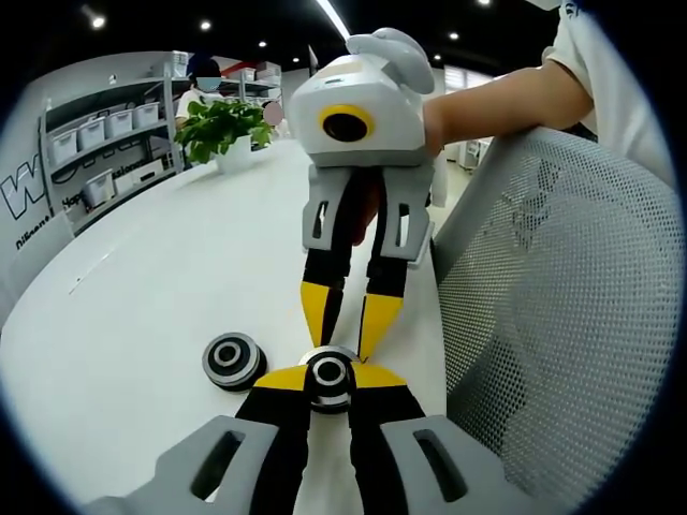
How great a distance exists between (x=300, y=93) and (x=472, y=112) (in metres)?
0.182

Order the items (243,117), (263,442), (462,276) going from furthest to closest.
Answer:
(243,117), (462,276), (263,442)

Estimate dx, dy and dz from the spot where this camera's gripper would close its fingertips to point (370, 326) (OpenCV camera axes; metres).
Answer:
(0.016, -0.020, 0.017)

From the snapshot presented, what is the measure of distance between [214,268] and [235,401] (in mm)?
169

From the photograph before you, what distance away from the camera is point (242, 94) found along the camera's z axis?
2.561m

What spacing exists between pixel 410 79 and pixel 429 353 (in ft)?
0.586

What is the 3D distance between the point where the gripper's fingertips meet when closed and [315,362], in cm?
2.2

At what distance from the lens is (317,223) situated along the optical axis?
6.11 inches

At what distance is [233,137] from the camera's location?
0.618 meters

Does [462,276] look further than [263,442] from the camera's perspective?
Yes

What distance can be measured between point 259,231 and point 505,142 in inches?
13.39

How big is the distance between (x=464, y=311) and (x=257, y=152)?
131.7 cm

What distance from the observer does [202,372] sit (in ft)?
0.439

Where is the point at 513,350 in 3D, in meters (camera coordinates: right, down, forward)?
(0.122, 0.062, 0.114)

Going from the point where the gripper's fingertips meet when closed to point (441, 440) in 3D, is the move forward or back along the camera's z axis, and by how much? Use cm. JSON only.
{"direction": "back", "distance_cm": 7.0}

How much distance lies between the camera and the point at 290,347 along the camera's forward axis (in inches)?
6.24

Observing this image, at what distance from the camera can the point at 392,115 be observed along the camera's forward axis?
0.297 feet

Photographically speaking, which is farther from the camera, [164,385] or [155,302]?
[155,302]

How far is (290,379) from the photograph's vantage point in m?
0.091

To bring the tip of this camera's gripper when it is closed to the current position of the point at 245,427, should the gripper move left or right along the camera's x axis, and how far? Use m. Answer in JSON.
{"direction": "left", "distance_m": 0.033}

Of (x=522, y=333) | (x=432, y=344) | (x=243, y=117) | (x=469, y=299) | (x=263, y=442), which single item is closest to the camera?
(x=263, y=442)

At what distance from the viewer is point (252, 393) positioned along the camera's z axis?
0.252 feet

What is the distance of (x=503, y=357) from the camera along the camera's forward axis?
0.119m

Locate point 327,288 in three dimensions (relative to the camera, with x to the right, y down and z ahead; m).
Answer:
(-0.007, 0.016, 0.143)

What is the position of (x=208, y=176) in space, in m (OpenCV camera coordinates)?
(-0.502, -0.331, 0.731)

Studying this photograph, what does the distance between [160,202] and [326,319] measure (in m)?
0.709

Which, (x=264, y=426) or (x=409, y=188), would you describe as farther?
(x=409, y=188)
